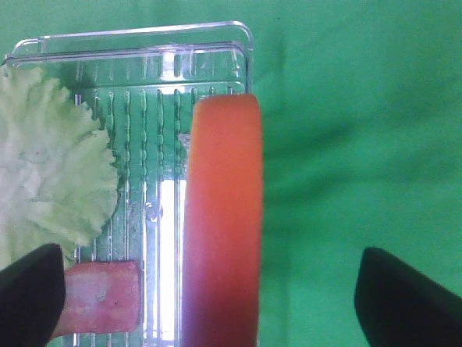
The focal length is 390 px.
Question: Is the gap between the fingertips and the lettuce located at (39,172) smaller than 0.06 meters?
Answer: no

